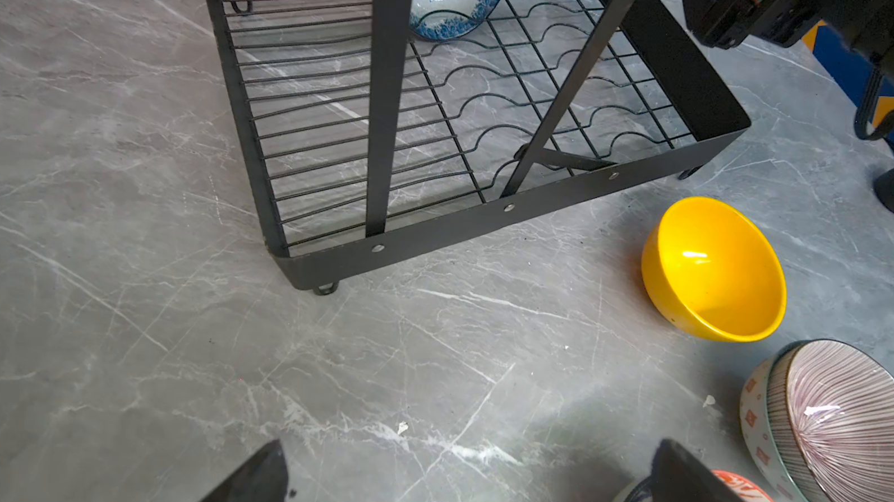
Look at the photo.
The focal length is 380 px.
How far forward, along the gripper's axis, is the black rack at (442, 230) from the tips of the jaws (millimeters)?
182 mm
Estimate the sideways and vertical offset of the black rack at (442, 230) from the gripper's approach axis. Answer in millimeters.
18 mm to the left; 22 mm down
